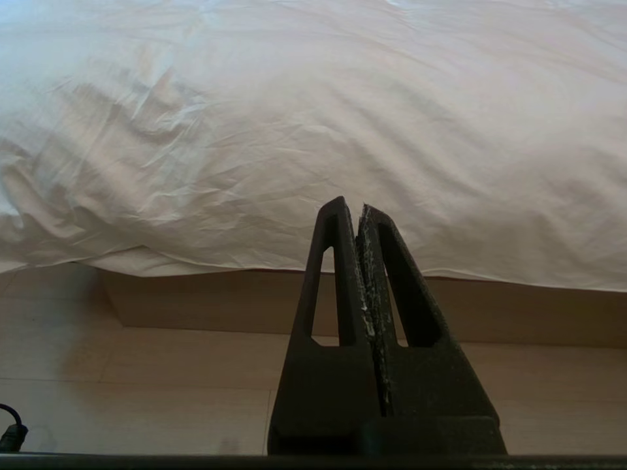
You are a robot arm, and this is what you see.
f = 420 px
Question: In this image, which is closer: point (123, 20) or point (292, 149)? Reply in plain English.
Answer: I'd say point (292, 149).

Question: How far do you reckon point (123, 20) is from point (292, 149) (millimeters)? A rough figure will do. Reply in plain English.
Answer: I get 319 millimetres.

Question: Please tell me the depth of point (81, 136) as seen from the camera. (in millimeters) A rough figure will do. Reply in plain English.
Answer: The camera is 500 millimetres from point (81, 136).

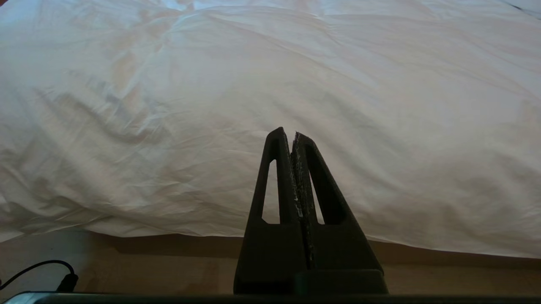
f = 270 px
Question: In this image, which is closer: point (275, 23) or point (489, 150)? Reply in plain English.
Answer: I'd say point (489, 150).

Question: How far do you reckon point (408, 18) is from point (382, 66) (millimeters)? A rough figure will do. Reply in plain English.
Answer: I get 300 millimetres.

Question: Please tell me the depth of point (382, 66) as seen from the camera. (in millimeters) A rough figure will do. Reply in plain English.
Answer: The camera is 433 millimetres from point (382, 66).

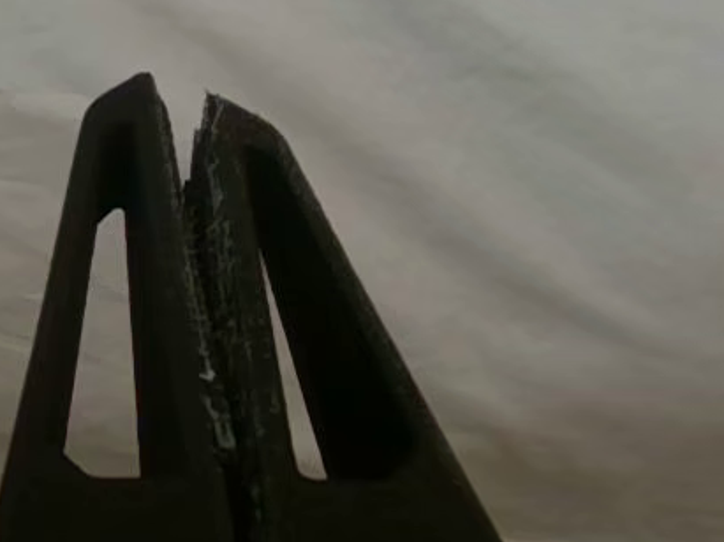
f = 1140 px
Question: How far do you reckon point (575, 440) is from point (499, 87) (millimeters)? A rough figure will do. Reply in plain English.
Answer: I get 128 millimetres.

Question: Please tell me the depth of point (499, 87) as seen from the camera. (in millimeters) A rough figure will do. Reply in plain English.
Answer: The camera is 390 millimetres from point (499, 87).

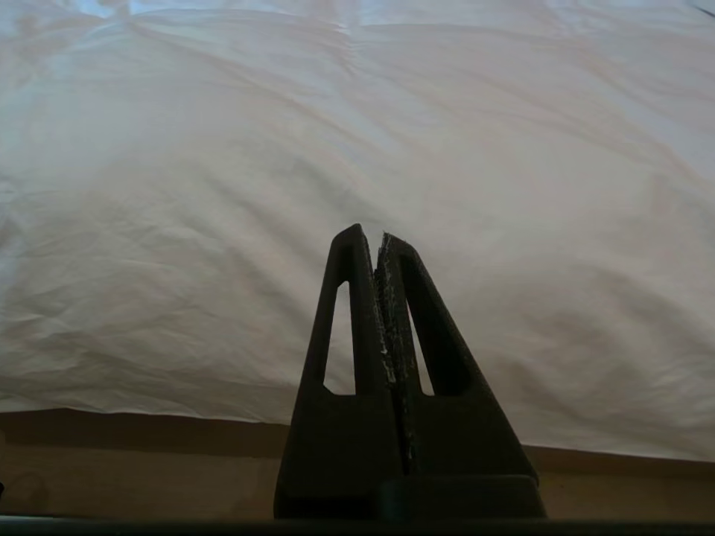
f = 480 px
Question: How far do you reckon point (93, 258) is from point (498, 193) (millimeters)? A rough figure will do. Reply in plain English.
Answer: I get 321 millimetres.

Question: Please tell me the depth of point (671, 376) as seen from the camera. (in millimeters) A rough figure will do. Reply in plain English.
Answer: The camera is 392 millimetres from point (671, 376).

